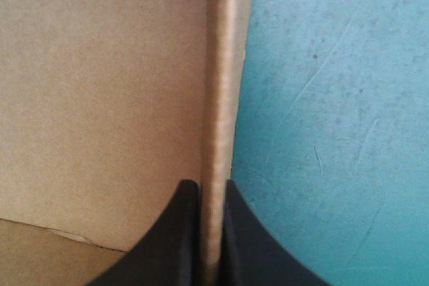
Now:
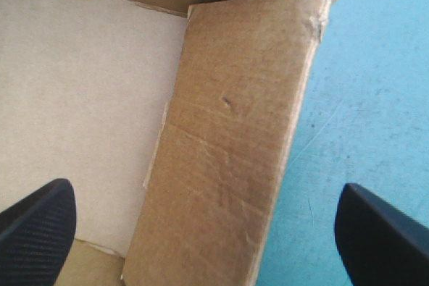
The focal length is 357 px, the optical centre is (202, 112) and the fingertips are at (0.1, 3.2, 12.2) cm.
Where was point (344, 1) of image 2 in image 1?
out of view
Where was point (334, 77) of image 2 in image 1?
out of view
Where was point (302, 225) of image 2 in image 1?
[309, 177]
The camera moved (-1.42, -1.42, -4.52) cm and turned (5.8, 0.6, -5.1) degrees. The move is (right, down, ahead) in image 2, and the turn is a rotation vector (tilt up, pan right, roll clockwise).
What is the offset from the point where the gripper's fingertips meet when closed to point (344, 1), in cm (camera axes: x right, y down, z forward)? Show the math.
In image 1: out of view, so can't triangulate
Depth ~ 23.7 cm
Right of the camera = (x - centre x) * depth / focal length = (344 - 202) * 23.7 / 357 = 9.4 cm
Down from the camera = (y - centre y) * depth / focal length = (1 - 112) * 23.7 / 357 = -7.4 cm
Offset = (right, down, depth) - fingertips = (9.4, -7.4, 23.7) - (0.1, 3.2, 12.2) = (9.3, -10.6, 11.5) cm
Between the fingers? no
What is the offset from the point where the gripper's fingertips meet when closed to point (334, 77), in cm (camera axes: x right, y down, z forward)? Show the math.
In image 1: out of view, so can't triangulate
Depth ~ 24.1 cm
Right of the camera = (x - centre x) * depth / focal length = (334 - 202) * 24.1 / 357 = 8.9 cm
Down from the camera = (y - centre y) * depth / focal length = (77 - 112) * 24.1 / 357 = -2.4 cm
Offset = (right, down, depth) - fingertips = (8.9, -2.4, 24.1) - (0.1, 3.2, 12.2) = (8.8, -5.6, 11.9) cm
Between the fingers? no
